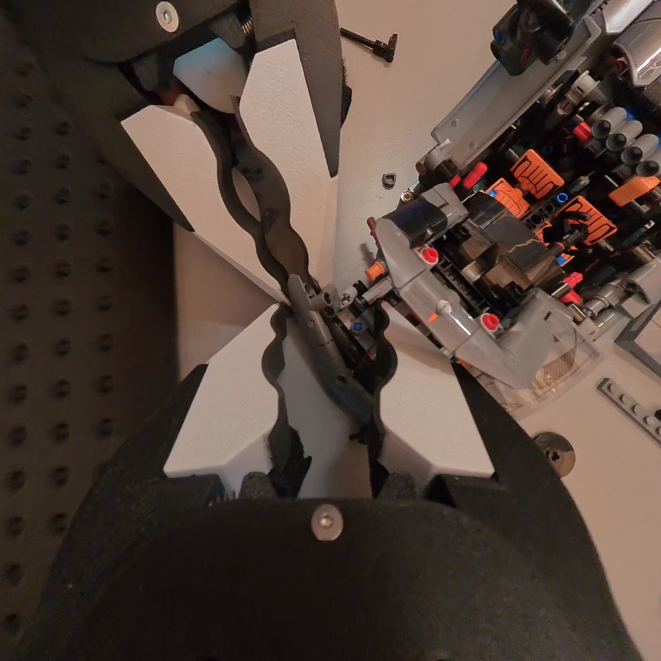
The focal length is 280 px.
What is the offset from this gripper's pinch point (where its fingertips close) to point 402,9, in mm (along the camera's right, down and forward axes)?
(49, -205, 38)

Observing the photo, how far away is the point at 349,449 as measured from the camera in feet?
0.518

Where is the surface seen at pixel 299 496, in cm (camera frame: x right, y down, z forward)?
(-1.7, 9.3, 15.5)

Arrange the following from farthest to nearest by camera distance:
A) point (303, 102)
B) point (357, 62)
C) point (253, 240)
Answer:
point (357, 62) > point (253, 240) > point (303, 102)

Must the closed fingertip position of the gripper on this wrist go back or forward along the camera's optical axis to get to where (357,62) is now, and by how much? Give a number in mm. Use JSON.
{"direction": "forward", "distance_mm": 34}

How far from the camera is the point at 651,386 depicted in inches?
6.18

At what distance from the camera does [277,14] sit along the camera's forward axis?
83 mm

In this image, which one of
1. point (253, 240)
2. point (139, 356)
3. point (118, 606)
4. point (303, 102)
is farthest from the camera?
point (139, 356)

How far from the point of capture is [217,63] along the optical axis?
101mm

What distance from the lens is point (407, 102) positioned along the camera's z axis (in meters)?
0.183

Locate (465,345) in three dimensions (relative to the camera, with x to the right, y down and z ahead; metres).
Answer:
(0.040, 0.004, 0.083)

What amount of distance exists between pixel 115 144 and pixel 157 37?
38 mm

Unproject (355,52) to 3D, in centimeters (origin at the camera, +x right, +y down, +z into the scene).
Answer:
(1.7, -18.8, 18.8)

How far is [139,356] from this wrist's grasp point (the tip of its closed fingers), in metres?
0.107

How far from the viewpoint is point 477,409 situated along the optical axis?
76 mm

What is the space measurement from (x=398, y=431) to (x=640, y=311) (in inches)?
5.33

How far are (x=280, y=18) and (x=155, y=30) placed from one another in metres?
0.037

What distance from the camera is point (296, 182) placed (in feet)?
0.365

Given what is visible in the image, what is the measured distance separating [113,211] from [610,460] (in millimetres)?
309

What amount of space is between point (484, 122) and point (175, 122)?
0.130m

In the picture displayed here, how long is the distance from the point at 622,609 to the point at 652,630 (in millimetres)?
16

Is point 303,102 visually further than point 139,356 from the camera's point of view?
No

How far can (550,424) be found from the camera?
15.6 cm

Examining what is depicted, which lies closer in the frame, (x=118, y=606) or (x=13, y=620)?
(x=118, y=606)

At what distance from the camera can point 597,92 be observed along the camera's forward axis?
121 mm

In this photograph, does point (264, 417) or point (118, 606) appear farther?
point (264, 417)

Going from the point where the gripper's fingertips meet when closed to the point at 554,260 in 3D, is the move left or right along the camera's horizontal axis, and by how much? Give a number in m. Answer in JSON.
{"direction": "right", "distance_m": 0.100}
